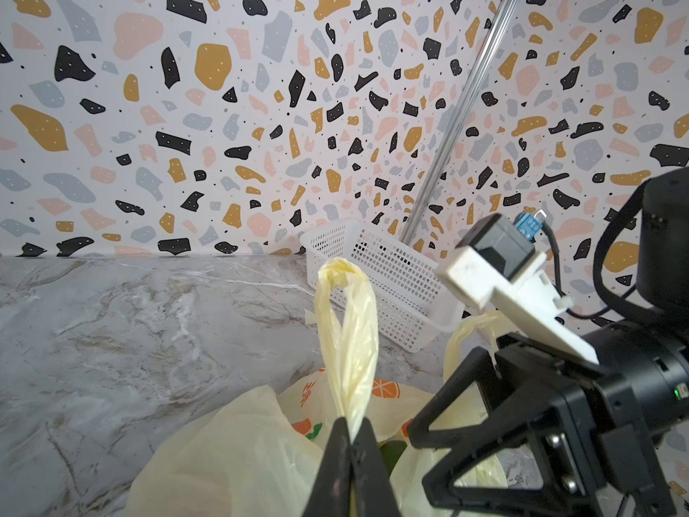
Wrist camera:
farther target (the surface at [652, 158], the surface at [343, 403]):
surface at [652, 158]
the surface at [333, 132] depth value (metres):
0.67
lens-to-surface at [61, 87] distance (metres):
0.43
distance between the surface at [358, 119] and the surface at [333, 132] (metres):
0.07
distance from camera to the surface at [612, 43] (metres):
0.58
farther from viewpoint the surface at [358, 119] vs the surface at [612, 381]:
surface at [358, 119]
